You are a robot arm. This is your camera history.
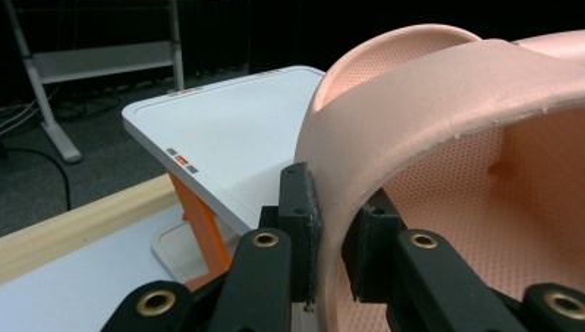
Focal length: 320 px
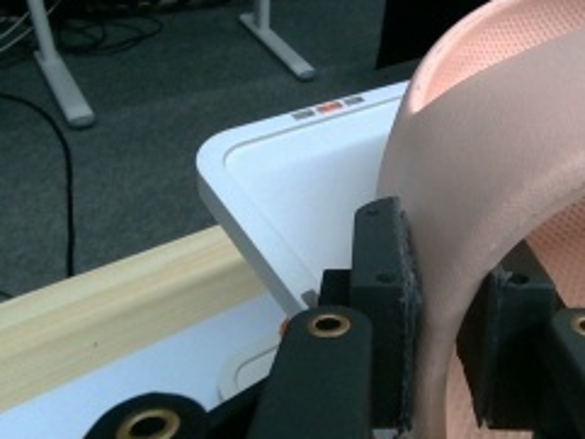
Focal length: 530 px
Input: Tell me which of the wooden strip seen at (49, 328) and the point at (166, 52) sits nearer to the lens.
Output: wooden strip seen at (49, 328)
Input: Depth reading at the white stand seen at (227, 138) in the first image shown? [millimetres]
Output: 250
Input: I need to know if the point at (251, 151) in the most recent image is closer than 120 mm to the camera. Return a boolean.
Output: False
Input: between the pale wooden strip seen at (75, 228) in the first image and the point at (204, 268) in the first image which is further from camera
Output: pale wooden strip seen at (75, 228) in the first image
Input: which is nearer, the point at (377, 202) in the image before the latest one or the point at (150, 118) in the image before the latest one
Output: point at (377, 202) in the image before the latest one
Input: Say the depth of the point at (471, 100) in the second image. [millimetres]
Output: 94
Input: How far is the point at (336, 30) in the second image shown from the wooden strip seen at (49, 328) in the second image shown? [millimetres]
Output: 2036
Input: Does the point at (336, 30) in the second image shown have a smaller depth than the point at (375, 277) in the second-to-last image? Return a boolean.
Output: False
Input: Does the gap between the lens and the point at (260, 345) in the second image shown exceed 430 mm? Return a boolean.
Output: False
